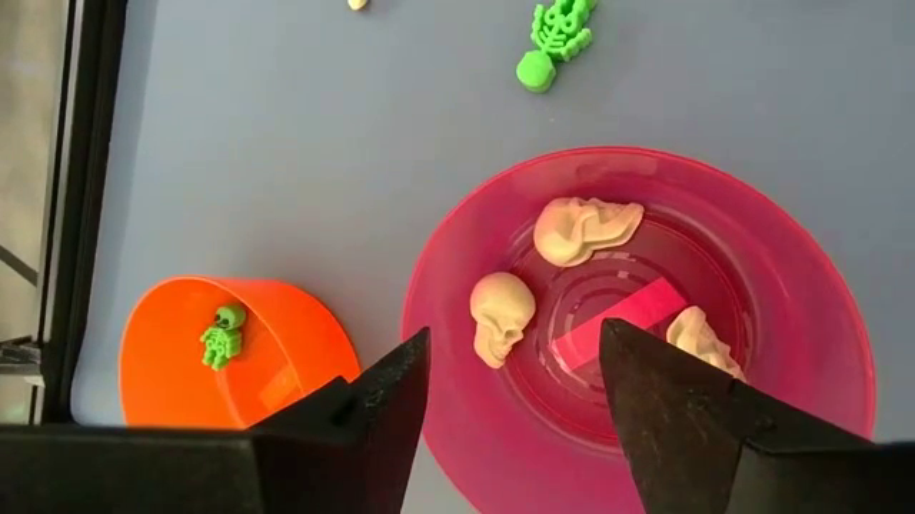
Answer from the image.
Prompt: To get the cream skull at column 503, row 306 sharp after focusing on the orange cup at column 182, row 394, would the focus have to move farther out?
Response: no

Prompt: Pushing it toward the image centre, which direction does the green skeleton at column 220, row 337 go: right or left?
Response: right

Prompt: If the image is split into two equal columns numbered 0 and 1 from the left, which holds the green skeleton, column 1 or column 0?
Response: column 0

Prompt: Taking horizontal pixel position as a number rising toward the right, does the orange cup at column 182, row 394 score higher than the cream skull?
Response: no

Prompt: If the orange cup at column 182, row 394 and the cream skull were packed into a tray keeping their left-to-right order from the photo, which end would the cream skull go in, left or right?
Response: right

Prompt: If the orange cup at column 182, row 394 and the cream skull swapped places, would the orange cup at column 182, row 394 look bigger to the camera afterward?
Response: yes

